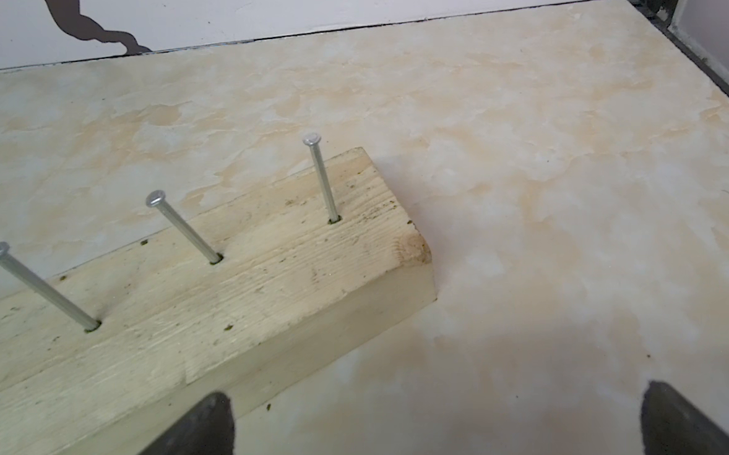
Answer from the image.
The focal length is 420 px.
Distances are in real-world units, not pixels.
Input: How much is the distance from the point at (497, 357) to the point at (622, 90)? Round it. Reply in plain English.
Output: The segment joining the point at (497, 357) and the point at (622, 90) has a length of 0.23 m.
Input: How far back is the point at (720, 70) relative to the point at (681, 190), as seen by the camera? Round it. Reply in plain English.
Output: With the point at (681, 190) set to zero depth, the point at (720, 70) sits at 0.12 m.
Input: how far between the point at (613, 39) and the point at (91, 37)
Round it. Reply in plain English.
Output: Going straight from the point at (613, 39) to the point at (91, 37) covers 0.53 m.
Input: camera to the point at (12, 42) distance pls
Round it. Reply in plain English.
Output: The distance between the lens and the point at (12, 42) is 0.48 m.
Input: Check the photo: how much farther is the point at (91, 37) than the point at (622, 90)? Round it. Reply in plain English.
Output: The point at (91, 37) is farther from the camera than the point at (622, 90) by 0.19 m.
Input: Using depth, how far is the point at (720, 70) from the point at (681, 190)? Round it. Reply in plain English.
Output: The straight-line distance between the point at (720, 70) and the point at (681, 190) is 0.23 m.
